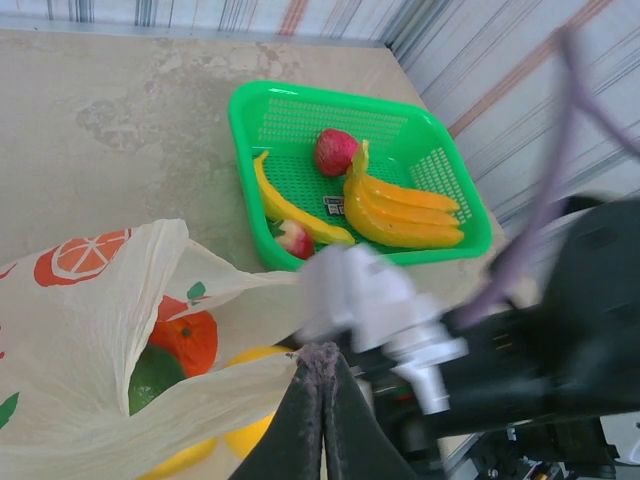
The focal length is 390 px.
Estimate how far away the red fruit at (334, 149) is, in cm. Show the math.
True size ≈ 6.8 cm
Edges: (324, 174), (342, 131)
Size in pixels = sqrt((342 - 324)^2 + (174 - 131)^2) = 47 px
Distance from the camera = focal length * true size / size in pixels = 390 * 6.8 / 47 = 56.4 cm
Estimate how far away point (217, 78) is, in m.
0.598
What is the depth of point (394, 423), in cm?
17.7
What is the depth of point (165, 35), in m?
0.598
